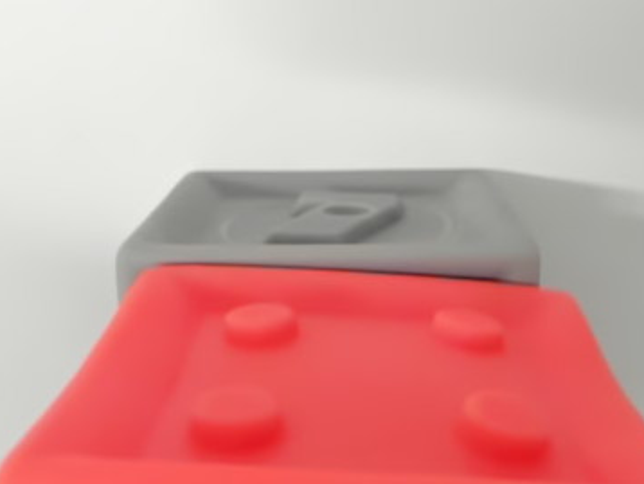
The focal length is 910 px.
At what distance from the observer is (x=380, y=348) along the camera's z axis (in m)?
0.09

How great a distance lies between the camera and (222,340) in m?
0.09

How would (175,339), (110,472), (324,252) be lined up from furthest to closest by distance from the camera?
(324,252) → (175,339) → (110,472)

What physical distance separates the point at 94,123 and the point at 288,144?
3.4cm

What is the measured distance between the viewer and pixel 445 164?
16.0cm

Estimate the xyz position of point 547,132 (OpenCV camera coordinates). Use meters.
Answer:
(0.039, -0.019, 0.158)

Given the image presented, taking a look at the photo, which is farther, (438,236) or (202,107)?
(202,107)

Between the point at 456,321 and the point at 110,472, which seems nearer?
the point at 110,472

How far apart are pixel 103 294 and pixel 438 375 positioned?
0.323 ft

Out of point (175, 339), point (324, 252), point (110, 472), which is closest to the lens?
point (110, 472)

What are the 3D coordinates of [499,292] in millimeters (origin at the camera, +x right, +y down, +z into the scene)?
(21, 6, 105)

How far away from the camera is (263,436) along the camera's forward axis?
7.2cm

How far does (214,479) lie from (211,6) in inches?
4.16

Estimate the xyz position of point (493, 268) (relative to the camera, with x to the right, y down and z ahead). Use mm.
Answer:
(22, 3, 115)

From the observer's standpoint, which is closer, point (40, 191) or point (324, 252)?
point (324, 252)

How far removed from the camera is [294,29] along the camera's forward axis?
0.16 meters

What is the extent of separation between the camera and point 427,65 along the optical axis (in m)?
0.16

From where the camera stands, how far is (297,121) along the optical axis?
0.524ft

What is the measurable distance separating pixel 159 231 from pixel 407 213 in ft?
0.14

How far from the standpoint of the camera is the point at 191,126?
6.34 inches

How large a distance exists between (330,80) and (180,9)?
2.7cm

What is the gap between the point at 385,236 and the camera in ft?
0.42

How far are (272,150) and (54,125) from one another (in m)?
0.04
